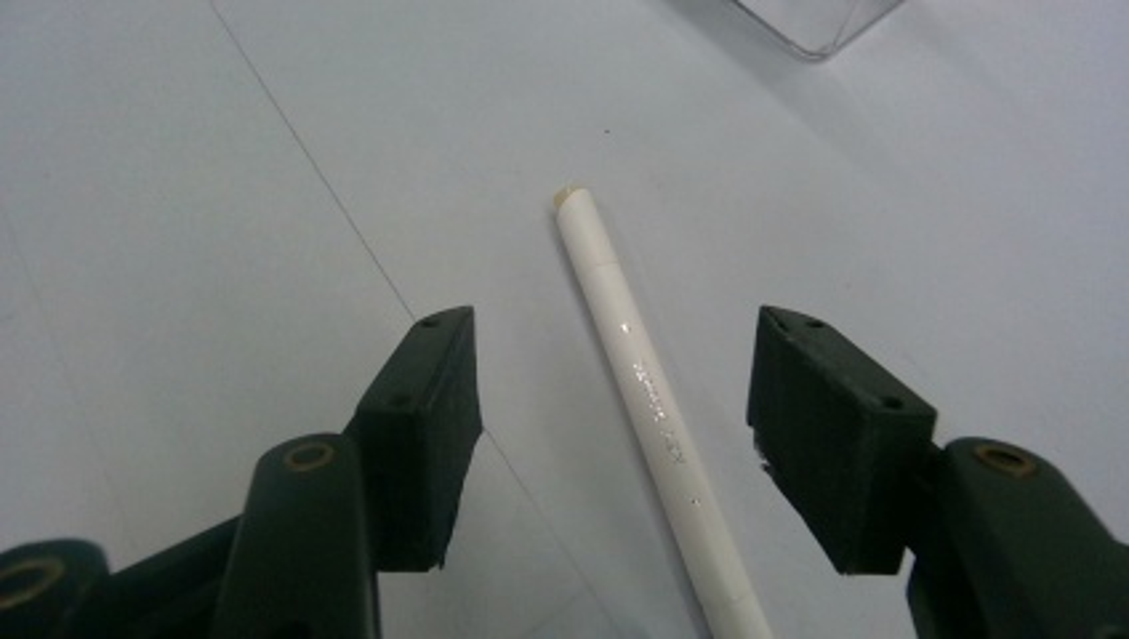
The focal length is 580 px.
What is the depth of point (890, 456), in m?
0.070
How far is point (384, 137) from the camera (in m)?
0.194
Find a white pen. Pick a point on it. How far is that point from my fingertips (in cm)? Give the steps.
Where the fingertips would meet: at (609, 352), depth ≈ 11.2 cm
White pen: at (648, 400), depth ≈ 15.2 cm
Ahead = object depth - fingertip depth = 15.2 - 11.2 = 4.0 cm
Right of the fingertips ≈ 1.3 cm
Down from the fingertips ≈ 1.5 cm
Distance = √(ahead² + right² + down²) = √(4.0² + 1.3² + 1.5²) = 4.5 cm
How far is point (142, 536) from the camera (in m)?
0.152
